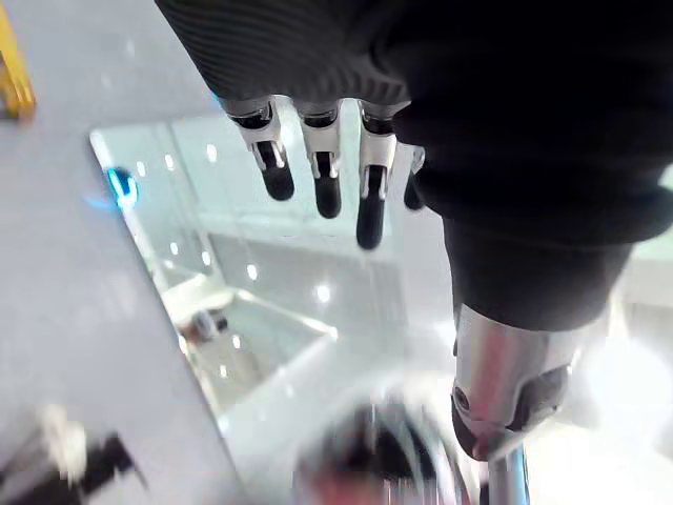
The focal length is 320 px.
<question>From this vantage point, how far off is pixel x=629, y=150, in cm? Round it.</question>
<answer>It's 5 centimetres away.</answer>
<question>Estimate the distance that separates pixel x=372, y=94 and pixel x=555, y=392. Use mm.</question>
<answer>About 92 millimetres, straight-line.</answer>
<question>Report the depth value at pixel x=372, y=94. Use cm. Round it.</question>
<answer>About 8 centimetres.</answer>
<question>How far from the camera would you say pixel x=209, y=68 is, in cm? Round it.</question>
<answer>It's 9 centimetres away.</answer>
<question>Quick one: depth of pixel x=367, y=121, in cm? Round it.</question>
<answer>14 centimetres or so.</answer>
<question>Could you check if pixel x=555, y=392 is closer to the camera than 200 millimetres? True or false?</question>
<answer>True</answer>
